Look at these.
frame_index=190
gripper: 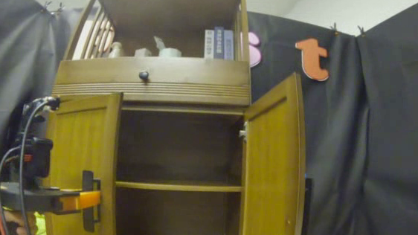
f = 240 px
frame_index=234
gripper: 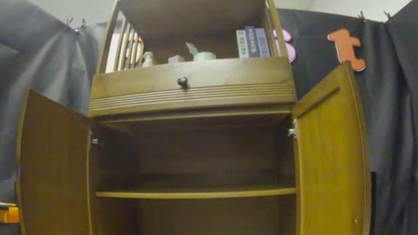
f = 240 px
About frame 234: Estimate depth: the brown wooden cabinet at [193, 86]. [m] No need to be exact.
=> 0.64
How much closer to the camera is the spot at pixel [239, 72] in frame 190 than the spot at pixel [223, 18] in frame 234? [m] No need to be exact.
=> 0.37
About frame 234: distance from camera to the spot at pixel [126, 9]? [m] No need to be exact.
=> 0.94
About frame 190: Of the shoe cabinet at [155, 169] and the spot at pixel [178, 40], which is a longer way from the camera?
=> spot at pixel [178, 40]
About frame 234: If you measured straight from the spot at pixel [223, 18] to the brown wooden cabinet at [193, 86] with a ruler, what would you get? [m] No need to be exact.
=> 0.61
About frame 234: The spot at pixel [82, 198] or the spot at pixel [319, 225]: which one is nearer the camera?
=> spot at pixel [319, 225]
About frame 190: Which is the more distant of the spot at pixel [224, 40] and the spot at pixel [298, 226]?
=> spot at pixel [224, 40]
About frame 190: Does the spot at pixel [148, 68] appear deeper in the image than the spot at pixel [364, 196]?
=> No.
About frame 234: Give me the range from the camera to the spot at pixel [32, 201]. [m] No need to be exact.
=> 0.36
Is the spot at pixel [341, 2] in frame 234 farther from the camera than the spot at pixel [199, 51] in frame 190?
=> Yes.
